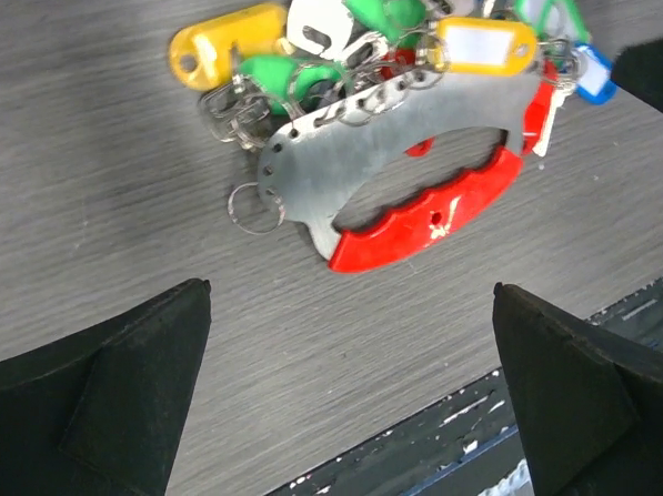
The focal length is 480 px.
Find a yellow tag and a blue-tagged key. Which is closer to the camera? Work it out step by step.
Yellow tag: pixel (249, 29), depth ≈ 17.3 cm
Blue-tagged key: pixel (595, 85), depth ≈ 26.0 cm
Compare the depths: 17.3 < 26.0
Closer: yellow tag
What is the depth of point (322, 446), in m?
0.27
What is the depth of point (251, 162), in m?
0.19
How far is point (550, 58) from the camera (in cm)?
23.9
